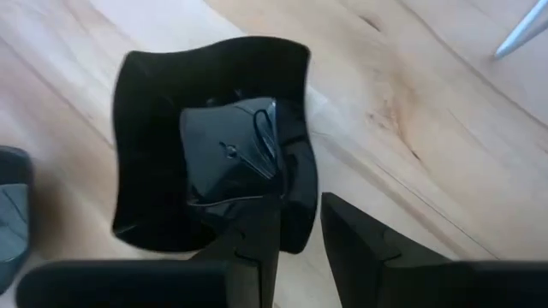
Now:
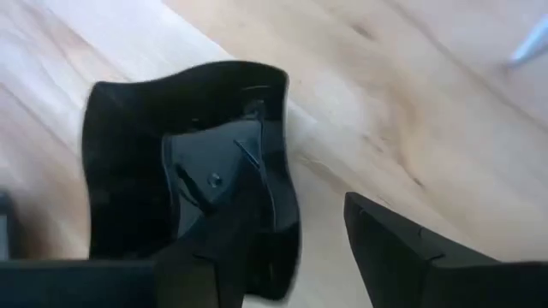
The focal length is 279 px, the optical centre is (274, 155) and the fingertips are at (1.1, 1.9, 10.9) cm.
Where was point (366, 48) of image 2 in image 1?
[372, 37]
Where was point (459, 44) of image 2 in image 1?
[454, 37]
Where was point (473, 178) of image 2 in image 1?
[465, 153]
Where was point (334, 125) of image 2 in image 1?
[342, 103]
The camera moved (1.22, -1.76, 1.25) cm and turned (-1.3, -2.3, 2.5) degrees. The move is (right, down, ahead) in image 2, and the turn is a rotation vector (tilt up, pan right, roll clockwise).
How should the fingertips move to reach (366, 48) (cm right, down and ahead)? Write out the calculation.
Match in image 1: (372, 37)
Lens distortion: small
Without the rotation = (372, 37) rotated by (1.3, 2.3, -2.5) degrees = (380, 23)
Parallax in y = 23 - 48 = -25 px
Pixels from centre = 23 - 155 = -132 px
Depth = (focal length * move down - pixels from centre * move ahead) / parallax = (279 * (-1.76) - (-132) * 1.25) / (-25) = (-491.04 - (-165)) / (-25) = -326.04 / (-25) = 13.0 cm
Right of the camera = (x - centre x) * depth / focal length = (366 - 274) * 13.0 / 279 = 4.3 cm
Down from the camera = (y - centre y) * depth / focal length = (48 - 155) * 13.0 / 279 = -5.0 cm
From the fingertips = (right, down, depth) - fingertips = (4.3, -5.0, 13.0) - (1.1, 1.9, 10.9) = (3.2, -6.9, 2.1) cm
Between the fingers? no
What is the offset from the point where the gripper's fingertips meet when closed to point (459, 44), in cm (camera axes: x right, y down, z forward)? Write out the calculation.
Match in image 1: (454, 37)
Lens distortion: small
Without the rotation = (454, 37) rotated by (1.3, 2.3, -2.5) degrees = (467, 18)
Parallax in y = 18 - 44 = -26 px
Pixels from centre = 18 - 155 = -137 px
Depth = (focal length * move down - pixels from centre * move ahead) / parallax = (279 * (-1.76) - (-137) * 1.25) / (-26) = (-491.04 - (-171.25)) / (-26) = -319.79 / (-26) = 12.3 cm
Right of the camera: about 8.3 cm
Down from the camera: about -5.0 cm
From the fingertips = (right, down, depth) - fingertips = (8.3, -5.0, 12.3) - (1.1, 1.9, 10.9) = (7.2, -6.9, 1.4) cm
Between the fingers? no
